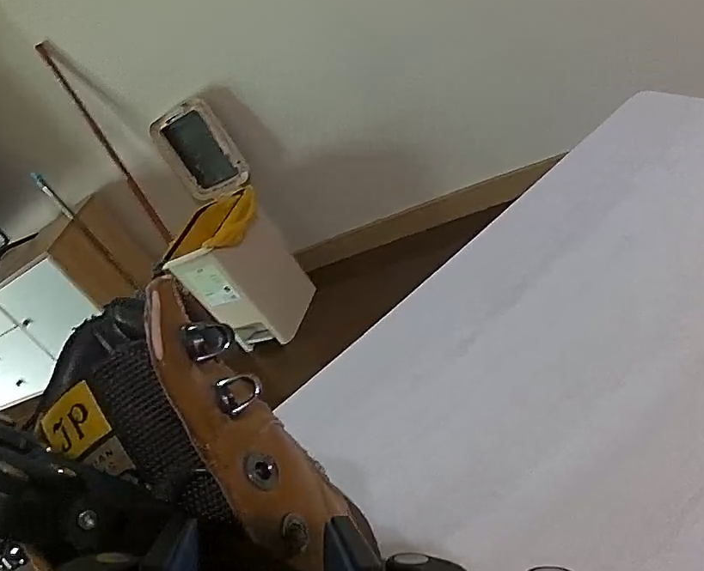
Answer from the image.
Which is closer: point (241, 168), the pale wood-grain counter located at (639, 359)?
the pale wood-grain counter located at (639, 359)

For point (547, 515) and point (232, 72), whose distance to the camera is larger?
point (232, 72)

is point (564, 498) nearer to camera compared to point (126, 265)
yes

